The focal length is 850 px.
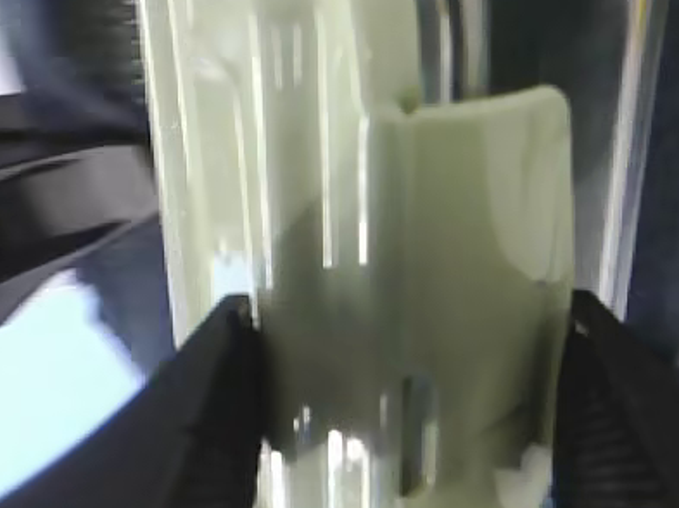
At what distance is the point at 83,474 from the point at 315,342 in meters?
0.032

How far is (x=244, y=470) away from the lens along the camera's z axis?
0.103 m

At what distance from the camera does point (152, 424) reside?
8.6cm

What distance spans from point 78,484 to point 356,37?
4.9 centimetres

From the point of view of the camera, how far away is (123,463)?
0.263 ft

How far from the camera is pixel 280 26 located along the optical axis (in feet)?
0.306

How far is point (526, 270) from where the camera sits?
0.097m

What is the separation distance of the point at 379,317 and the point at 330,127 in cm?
2.1

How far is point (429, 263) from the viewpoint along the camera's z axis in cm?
9.1

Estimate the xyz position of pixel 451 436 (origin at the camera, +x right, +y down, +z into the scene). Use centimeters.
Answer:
(1.3, 2.1, 10.1)

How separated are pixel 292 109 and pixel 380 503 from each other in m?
0.048

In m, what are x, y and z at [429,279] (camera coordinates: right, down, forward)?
(0.010, 0.003, 0.092)

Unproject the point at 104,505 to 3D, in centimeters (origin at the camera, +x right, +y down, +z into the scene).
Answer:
(-1.9, 2.0, 7.3)

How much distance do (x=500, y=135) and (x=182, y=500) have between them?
1.83 inches

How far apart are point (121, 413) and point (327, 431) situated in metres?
0.027

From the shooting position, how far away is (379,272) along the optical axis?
0.302ft

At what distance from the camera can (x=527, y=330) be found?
0.100 m

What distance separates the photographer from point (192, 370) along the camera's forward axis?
96 millimetres
